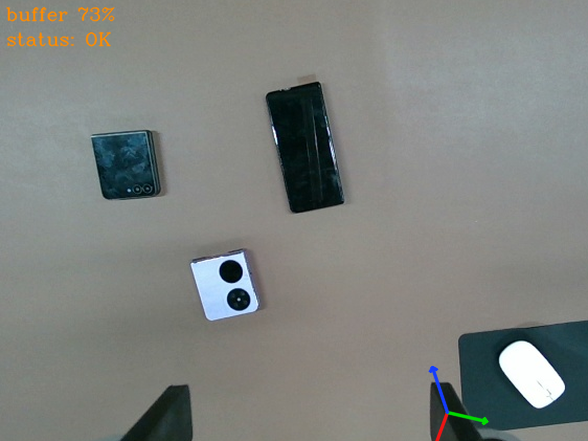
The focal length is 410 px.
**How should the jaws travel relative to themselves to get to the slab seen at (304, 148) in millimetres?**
Left by 33 mm / up by 145 mm / forward by 367 mm.

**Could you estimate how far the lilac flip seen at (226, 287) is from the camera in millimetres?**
546 mm.

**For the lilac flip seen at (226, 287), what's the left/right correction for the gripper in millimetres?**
Left by 141 mm.

